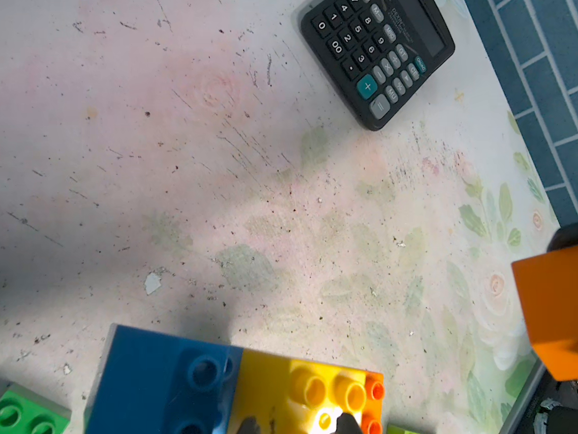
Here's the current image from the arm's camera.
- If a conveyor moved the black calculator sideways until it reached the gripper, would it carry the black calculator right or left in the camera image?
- Left
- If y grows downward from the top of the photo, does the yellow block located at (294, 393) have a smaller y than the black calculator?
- No
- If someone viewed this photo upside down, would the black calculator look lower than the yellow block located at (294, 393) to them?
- Yes
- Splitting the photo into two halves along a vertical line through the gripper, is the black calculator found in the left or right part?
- Right
